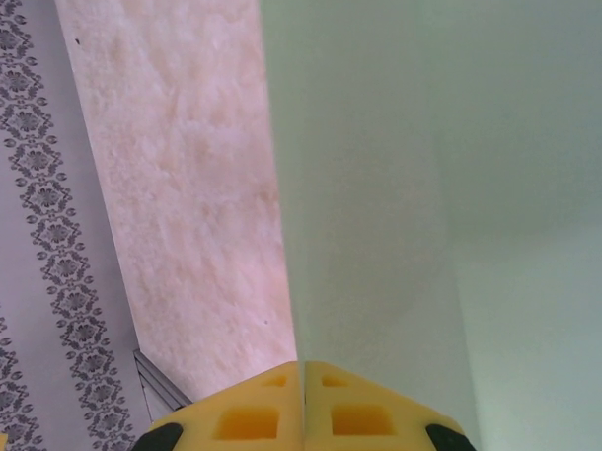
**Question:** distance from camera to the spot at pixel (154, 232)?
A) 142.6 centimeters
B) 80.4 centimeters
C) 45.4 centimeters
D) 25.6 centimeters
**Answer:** C

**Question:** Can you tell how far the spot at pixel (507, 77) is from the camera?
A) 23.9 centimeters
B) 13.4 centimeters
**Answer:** B

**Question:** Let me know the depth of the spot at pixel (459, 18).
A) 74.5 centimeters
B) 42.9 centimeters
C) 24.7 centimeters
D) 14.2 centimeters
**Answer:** D

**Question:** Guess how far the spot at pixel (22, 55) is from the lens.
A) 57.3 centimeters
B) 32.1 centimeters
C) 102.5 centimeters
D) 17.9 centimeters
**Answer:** A

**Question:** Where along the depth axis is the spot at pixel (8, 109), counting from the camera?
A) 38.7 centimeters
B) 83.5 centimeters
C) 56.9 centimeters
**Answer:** C

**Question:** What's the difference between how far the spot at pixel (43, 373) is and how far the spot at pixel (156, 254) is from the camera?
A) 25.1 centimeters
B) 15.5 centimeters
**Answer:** B

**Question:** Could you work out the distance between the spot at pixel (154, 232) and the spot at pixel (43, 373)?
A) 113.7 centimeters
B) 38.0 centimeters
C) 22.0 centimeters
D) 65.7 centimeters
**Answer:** B

